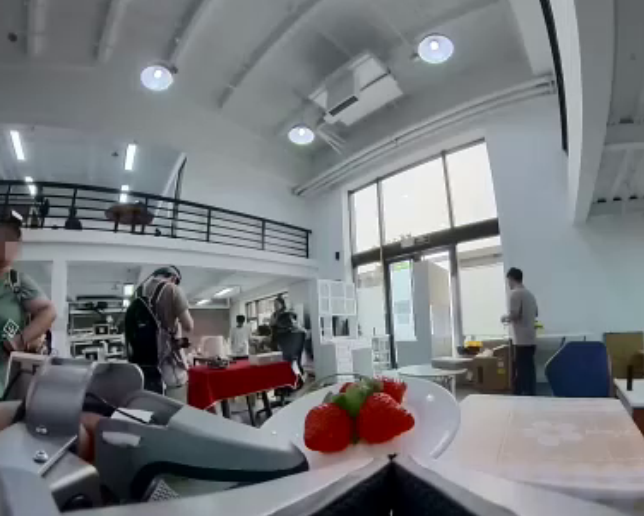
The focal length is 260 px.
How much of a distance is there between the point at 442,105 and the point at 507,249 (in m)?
3.082

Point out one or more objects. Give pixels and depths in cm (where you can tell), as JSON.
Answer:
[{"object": "plate", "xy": [429, 412]}, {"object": "table", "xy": [557, 438], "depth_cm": 37.5}]

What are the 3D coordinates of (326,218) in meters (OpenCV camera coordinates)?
(0.095, -1.006, 6.812)

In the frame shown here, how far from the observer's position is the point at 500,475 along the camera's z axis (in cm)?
31.3

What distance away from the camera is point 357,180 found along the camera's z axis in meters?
6.452

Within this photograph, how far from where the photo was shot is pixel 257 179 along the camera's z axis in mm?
6619

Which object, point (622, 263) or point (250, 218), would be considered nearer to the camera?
point (622, 263)

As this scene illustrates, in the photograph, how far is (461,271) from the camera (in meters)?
4.253

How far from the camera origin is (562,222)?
9.508 ft

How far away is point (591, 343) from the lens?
2.968ft

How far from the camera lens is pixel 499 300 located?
3.595 m

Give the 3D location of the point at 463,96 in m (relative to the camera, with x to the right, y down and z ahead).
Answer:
(2.389, -3.189, 4.234)

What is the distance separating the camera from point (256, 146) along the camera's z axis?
6704 mm

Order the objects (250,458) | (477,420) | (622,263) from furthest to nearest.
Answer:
(622,263), (477,420), (250,458)

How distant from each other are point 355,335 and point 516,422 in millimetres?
4488

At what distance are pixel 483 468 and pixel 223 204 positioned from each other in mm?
6330

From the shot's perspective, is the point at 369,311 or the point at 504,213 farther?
the point at 369,311

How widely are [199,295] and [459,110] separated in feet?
22.764
